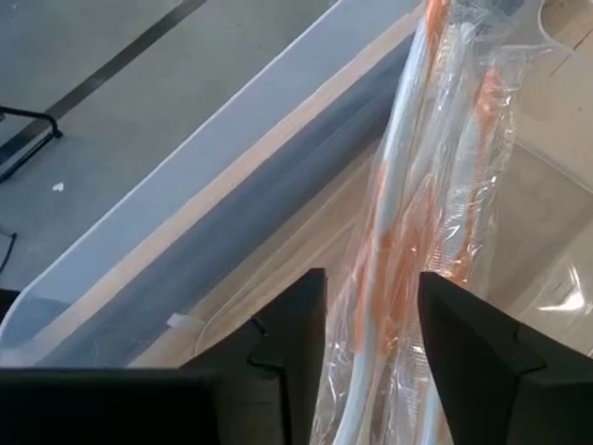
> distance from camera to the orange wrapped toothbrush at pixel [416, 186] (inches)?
4.9 inches
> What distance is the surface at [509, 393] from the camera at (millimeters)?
57 millimeters
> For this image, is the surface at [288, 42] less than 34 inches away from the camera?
No
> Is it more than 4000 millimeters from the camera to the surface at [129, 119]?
No
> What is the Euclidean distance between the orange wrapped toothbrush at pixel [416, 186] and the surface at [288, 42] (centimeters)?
138.8 centimeters
